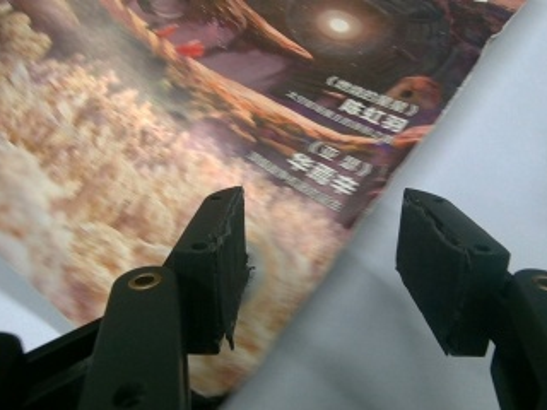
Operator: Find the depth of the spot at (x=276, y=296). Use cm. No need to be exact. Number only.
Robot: 10
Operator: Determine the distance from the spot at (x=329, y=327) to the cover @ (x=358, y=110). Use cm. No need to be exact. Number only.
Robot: 8
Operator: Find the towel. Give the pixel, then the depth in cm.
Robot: Not in the image
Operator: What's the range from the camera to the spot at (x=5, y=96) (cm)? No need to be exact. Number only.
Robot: 15
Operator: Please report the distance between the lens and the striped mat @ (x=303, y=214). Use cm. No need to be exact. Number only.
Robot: No striped mat in this image
